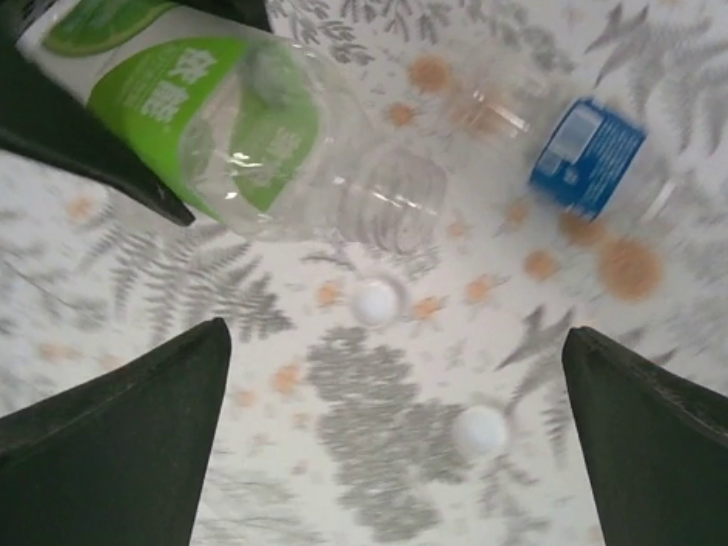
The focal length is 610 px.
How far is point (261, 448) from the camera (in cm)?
36.4
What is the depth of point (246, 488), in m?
0.359
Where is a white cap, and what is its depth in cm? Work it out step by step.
Position in the image: (480, 434)
Edges: (452, 435), (507, 428)
Apparent size = √((507 - 452)² + (435 - 428)²) = 55 px
Real size ≈ 3.3 cm
Distance = focal length · real size / apparent size = 610 · 3.3 / 55 = 36.6 cm
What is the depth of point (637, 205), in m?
0.397
